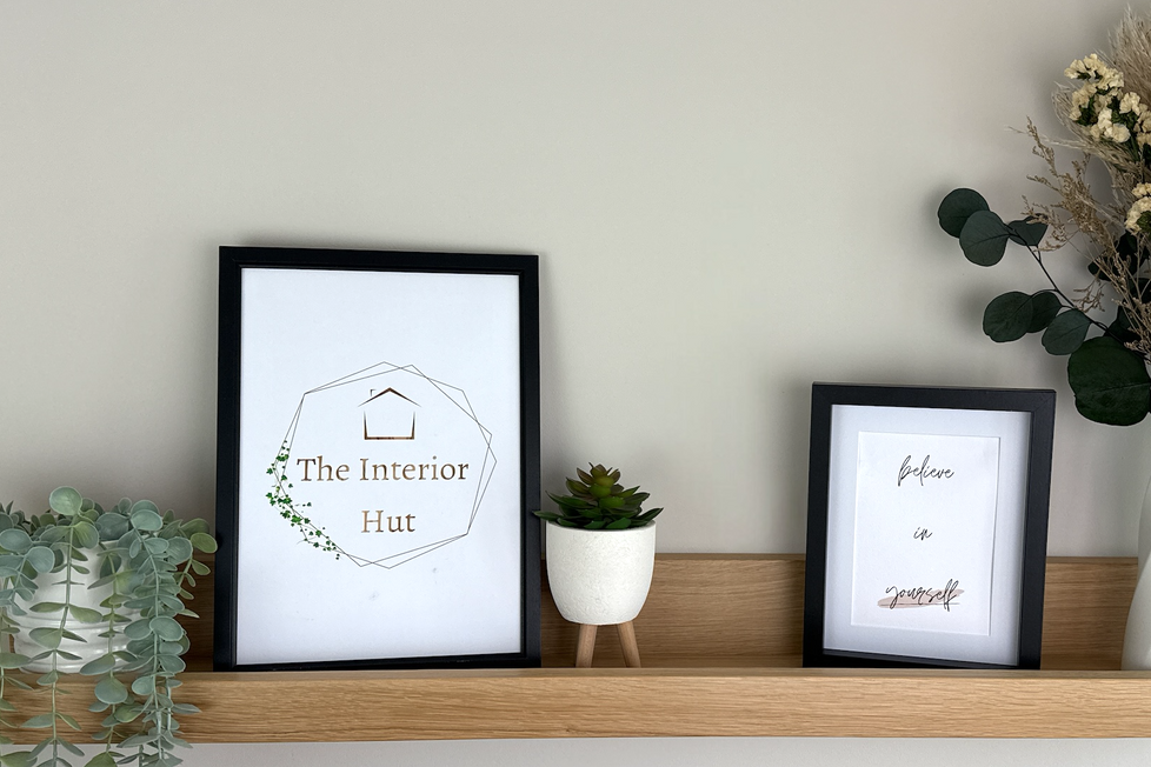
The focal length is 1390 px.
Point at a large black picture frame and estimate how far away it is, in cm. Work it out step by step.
Pixel: (500, 441)
Edges: (367, 251), (384, 665)
Size in pixels = sqrt((384 - 367)**2 + (665 - 251)**2) = 414 px
Physical size ~ 31.3 cm
Distance = focal length * physical size / size in pixels = 1390 * 31.3 / 414 = 105.1 cm
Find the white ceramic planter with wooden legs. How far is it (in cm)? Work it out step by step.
Pixel: (600, 582)
Edges: (594, 529), (627, 664)
Size in pixels = sqrt((627 - 594)**2 + (664 - 529)**2) = 139 px
Physical size ~ 10.3 cm
Distance = focal length * physical size / size in pixels = 1390 * 10.3 / 139 = 103.0 cm
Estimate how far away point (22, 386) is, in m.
1.075
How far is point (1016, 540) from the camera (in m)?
1.075
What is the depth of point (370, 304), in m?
1.057
